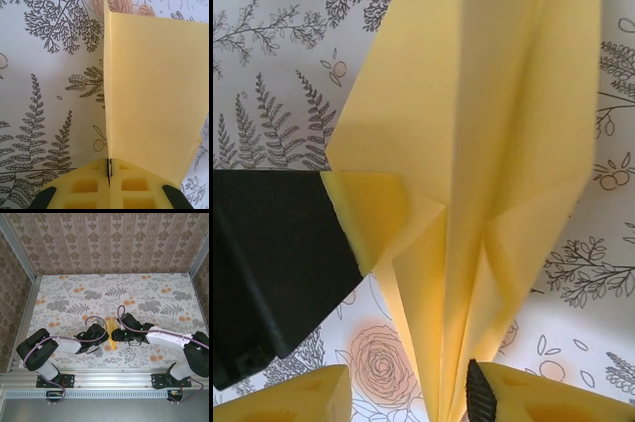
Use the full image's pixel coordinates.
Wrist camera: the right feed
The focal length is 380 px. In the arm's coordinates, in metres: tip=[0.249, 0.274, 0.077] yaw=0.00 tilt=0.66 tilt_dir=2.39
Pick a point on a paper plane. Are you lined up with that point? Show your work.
Paper plane: at (481, 127)
Spot straight below the gripper: (477, 334)
Offset right in the image ≈ 0.006 m
Offset up in the image ≈ 0.070 m
Image right, in the arm's axes = (cos(yaw), sin(yaw)) = (cos(0.00), sin(0.00)) = (1.000, 0.000)
Image up, in the arm's axes = (-sin(yaw), cos(yaw)) = (0.000, 1.000)
Move = offset right × image right + offset up × image up = 0.006 × (1.000, 0.000) + 0.070 × (0.000, 1.000) = (0.006, 0.070) m
Goal = tip + move = (0.249, 0.274) + (0.006, 0.070) = (0.255, 0.344) m
Distance to move = √(0.006² + 0.070²) = 0.070 m
Lined up (within 0.02 m)? 0.070 ≥ 0.02, so no
